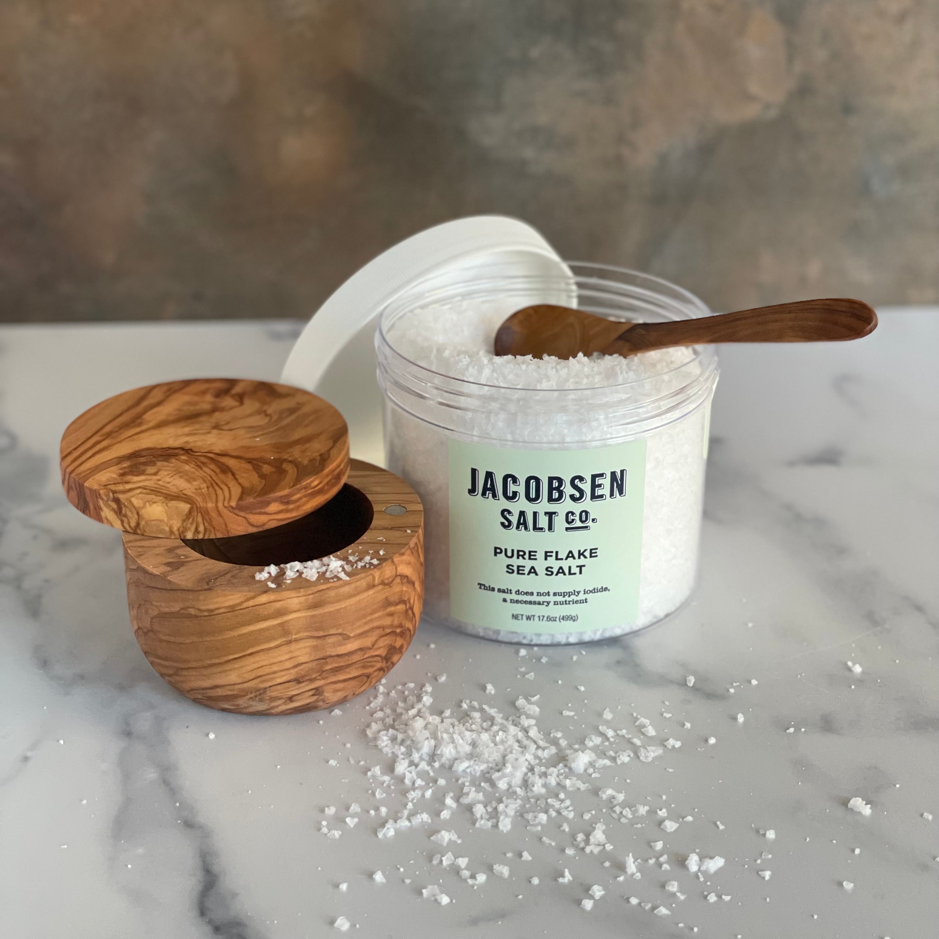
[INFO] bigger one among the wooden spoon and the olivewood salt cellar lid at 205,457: wooden spoon
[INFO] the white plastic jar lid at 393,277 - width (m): 0.098
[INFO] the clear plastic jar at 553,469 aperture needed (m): 0.119
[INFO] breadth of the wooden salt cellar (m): 0.088
